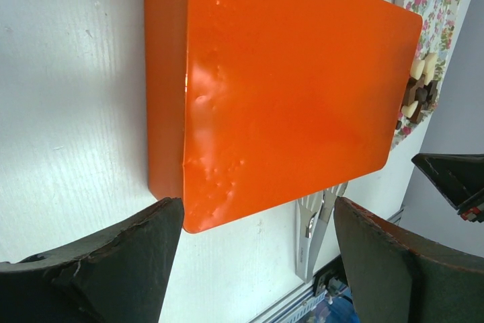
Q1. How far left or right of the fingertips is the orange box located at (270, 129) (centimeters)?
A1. right: 1.0

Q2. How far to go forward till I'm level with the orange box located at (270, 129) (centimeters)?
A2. 9.6

